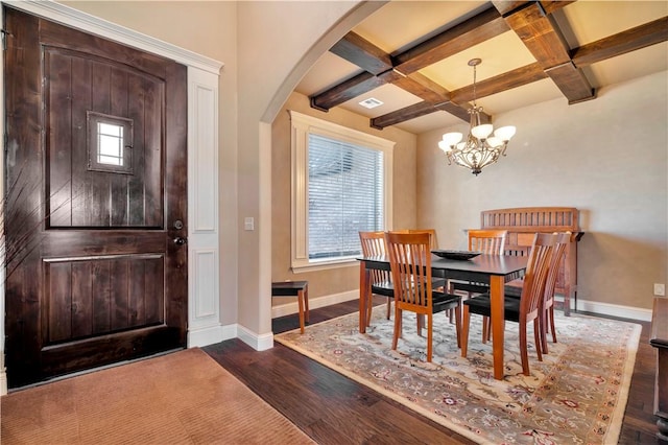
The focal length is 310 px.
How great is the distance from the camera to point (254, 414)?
177cm

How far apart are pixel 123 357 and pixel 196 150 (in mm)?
1754

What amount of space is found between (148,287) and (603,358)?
3.65 metres

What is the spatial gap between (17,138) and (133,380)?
1755 millimetres

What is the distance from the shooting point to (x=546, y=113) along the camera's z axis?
13.8 feet

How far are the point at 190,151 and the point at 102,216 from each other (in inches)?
32.9

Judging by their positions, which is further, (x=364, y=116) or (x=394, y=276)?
(x=364, y=116)

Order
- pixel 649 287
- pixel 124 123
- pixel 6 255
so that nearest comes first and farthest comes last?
pixel 6 255
pixel 124 123
pixel 649 287

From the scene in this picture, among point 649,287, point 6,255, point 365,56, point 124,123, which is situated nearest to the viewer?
point 6,255

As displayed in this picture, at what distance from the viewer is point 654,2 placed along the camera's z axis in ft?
7.63

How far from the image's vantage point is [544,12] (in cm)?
220

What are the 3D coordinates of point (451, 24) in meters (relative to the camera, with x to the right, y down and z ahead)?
(0.97, -1.64, 2.59)

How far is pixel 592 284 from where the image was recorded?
389 centimetres

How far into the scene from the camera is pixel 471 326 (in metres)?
3.28

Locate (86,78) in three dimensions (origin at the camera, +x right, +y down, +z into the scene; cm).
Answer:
(-179, -104, 226)

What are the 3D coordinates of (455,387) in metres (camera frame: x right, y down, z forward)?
(0.79, 1.07, 2.03)

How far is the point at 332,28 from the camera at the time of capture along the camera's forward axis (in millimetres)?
2033

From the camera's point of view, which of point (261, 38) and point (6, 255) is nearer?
point (6, 255)

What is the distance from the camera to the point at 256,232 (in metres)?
2.71

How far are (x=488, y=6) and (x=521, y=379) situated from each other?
8.89 feet

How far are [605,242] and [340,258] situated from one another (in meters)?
3.26

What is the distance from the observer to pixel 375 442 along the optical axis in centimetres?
153
